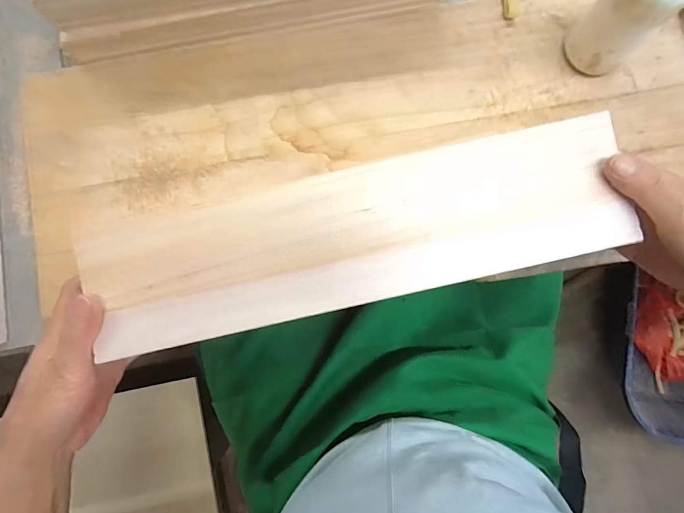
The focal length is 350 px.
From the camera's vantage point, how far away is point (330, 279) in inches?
9.57

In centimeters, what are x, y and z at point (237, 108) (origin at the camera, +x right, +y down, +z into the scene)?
(-10.7, -15.3, 35.8)

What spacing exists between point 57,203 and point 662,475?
4.757 feet

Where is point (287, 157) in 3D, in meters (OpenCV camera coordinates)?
(-0.055, -0.100, 0.353)

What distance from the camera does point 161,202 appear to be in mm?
354

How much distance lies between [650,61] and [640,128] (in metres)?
0.077

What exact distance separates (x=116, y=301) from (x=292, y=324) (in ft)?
0.723

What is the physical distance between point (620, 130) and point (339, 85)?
29.1 centimetres

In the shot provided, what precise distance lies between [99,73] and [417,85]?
1.063ft

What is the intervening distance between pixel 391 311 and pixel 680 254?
0.921ft

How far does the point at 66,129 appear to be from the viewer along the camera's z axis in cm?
36.0

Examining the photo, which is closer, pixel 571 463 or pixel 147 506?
pixel 571 463

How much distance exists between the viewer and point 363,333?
1.436 feet

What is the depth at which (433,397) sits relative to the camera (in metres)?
0.364

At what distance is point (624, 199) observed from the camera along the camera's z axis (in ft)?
0.785

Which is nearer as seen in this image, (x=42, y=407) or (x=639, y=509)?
(x=42, y=407)

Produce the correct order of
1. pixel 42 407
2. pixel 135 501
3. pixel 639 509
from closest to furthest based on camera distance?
pixel 42 407 → pixel 135 501 → pixel 639 509

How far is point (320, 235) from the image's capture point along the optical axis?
24.1cm

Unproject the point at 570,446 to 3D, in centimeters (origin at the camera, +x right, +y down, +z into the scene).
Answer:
(25.6, 21.2, 38.9)

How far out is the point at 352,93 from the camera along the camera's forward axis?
358 millimetres

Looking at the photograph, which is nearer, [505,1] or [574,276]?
[505,1]

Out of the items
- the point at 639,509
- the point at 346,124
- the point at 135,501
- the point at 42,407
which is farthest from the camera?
the point at 639,509

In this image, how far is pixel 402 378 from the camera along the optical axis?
1.206 ft
